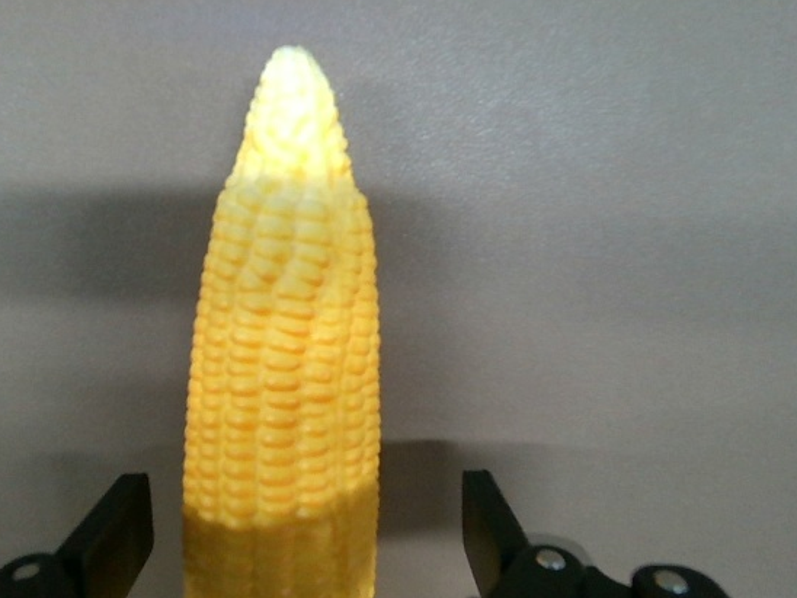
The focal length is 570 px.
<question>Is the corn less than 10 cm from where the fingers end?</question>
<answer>yep</answer>
